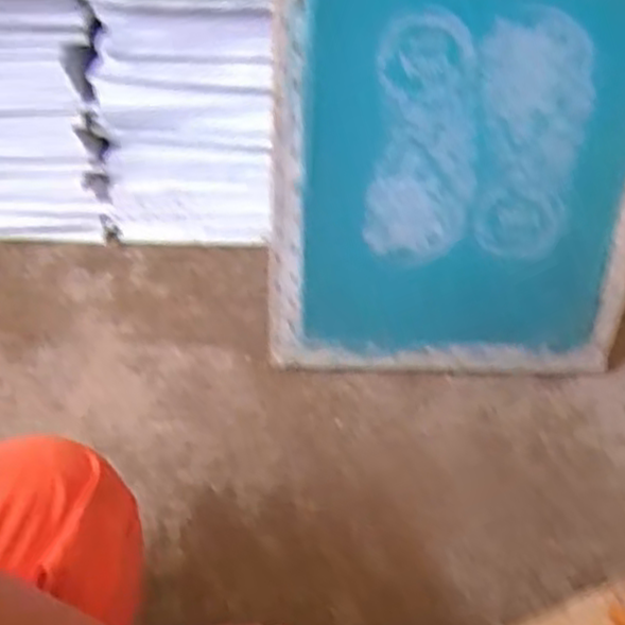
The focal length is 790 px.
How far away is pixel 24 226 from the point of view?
3.149 feet

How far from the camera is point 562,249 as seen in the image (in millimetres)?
768

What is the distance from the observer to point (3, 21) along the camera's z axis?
0.804 meters

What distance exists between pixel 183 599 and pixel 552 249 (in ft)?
1.555

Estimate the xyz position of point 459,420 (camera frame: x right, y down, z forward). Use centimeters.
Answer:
(15.5, 11.4, 82.4)

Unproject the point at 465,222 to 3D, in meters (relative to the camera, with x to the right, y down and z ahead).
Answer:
(0.146, -0.086, 0.745)

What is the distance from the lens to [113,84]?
86.0 centimetres

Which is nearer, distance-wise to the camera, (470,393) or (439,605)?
(439,605)

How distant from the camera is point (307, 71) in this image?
67.8cm

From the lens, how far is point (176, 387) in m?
0.823

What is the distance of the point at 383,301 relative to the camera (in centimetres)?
80.1

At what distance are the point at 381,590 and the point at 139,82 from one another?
576mm

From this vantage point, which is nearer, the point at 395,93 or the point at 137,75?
the point at 395,93

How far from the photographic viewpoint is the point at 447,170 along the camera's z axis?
720 mm

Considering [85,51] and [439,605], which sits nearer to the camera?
[439,605]

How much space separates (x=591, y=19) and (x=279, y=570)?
0.543 metres

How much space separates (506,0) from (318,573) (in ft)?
1.677

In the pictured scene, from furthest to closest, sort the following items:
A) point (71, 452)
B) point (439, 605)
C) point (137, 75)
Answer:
point (137, 75) > point (439, 605) > point (71, 452)

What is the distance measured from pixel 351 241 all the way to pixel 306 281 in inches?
2.57

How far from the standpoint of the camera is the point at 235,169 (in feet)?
3.068

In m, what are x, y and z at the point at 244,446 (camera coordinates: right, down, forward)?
(-0.067, 0.133, 0.786)

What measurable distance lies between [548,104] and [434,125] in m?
0.102

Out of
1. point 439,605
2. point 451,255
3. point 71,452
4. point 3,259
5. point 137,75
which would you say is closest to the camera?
point 71,452
